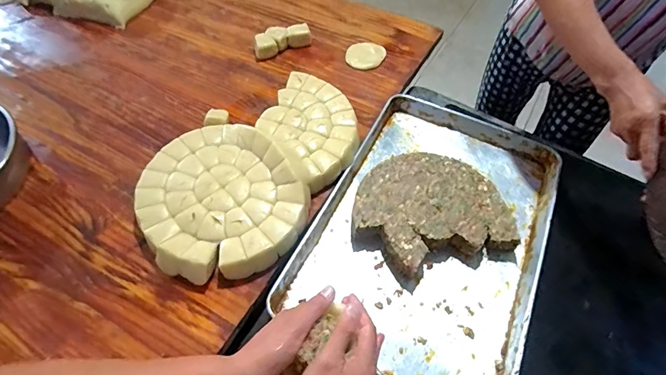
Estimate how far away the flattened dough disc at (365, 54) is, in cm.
104.0
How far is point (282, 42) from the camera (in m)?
1.03
